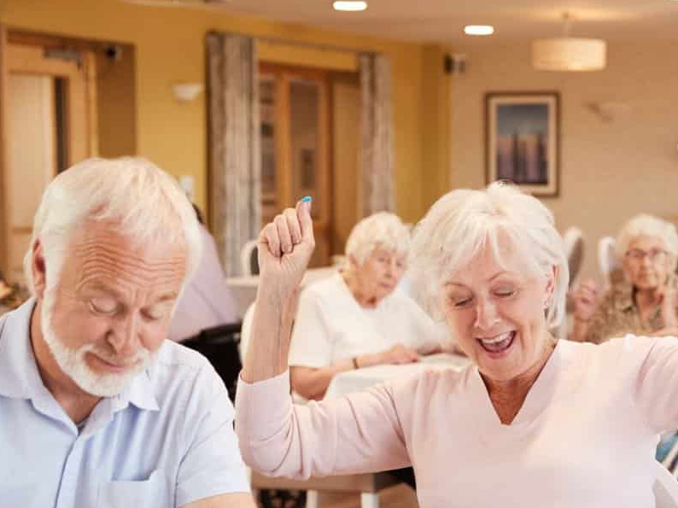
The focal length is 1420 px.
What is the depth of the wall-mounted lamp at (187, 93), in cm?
1064.8
